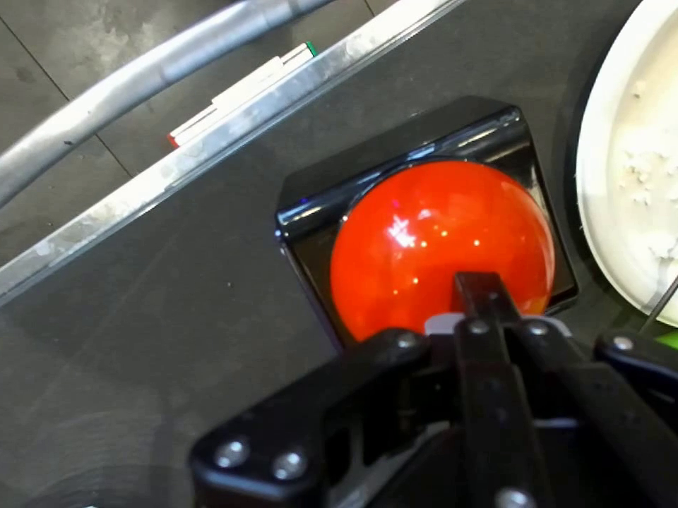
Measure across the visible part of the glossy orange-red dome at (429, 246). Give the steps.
True size ≈ 8.0 cm
Endpoints: (331, 262), (548, 227)
Size in pixels = √((548 − 331)² + (262 − 227)²) = 220 px
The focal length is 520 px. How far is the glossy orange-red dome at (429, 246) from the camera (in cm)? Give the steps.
Depth = focal length × true size / size in pixels = 520 × 8.0 / 220 = 18.9 cm
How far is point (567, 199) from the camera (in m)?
0.289
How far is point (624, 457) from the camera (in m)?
0.079
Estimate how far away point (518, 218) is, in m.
0.181
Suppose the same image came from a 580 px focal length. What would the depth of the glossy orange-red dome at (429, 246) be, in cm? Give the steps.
Depth = focal length × true size / size in pixels = 580 × 8.0 / 220 = 21.1 cm
